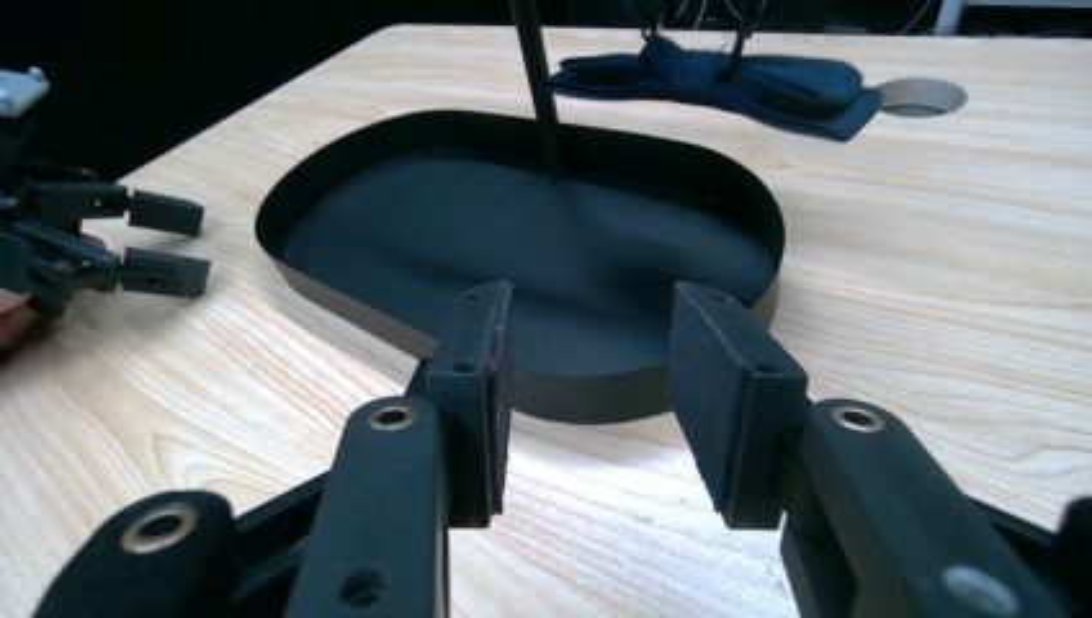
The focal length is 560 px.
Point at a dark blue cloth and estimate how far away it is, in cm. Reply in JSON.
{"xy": [804, 96], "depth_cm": 17.2}
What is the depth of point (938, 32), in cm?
125.1
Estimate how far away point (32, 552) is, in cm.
22.0
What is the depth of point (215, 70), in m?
0.94
